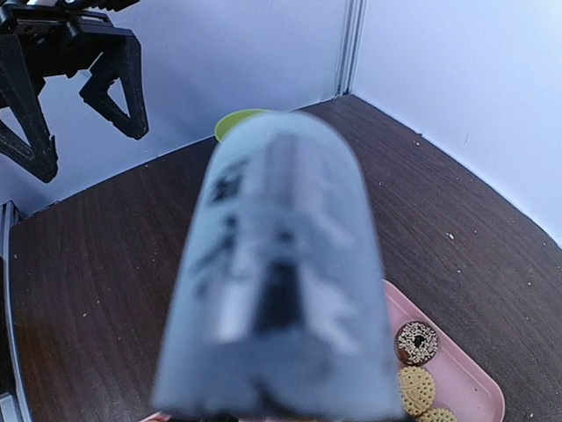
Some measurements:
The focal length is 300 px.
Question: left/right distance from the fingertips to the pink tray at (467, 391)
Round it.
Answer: 0.18 m to the right to line up with the pink tray at (467, 391).

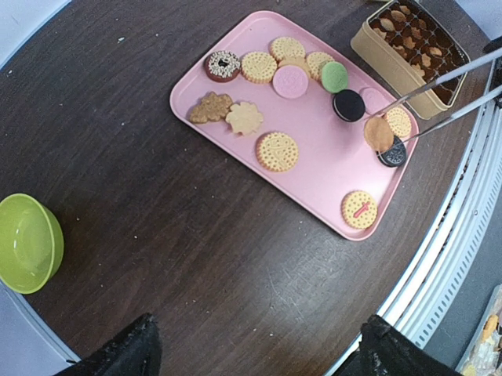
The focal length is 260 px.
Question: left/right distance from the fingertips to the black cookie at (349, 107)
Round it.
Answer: 0.12 m to the right to line up with the black cookie at (349, 107).

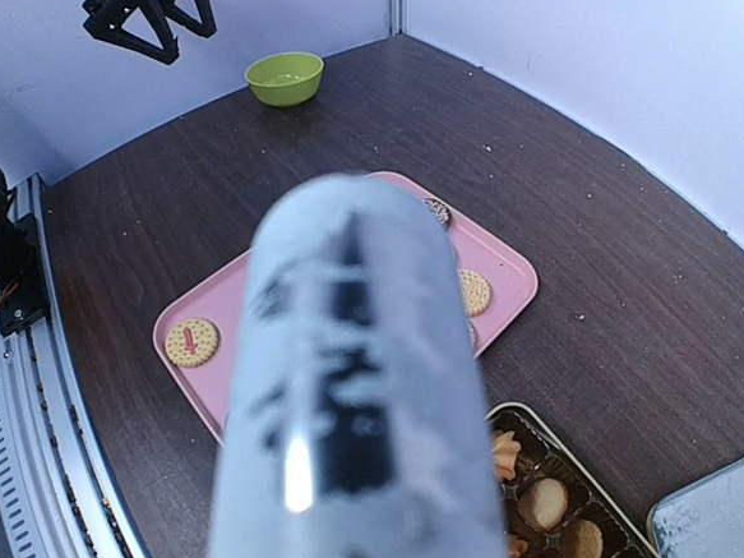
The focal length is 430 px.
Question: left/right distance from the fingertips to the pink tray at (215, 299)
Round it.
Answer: 0.13 m to the left to line up with the pink tray at (215, 299).

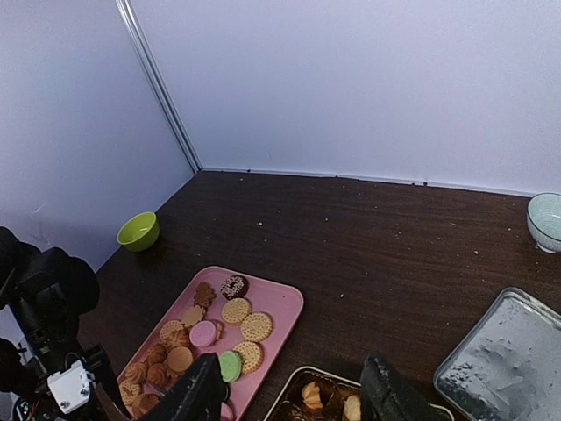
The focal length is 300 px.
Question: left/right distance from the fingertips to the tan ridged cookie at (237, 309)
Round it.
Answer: 0.08 m to the left to line up with the tan ridged cookie at (237, 309).

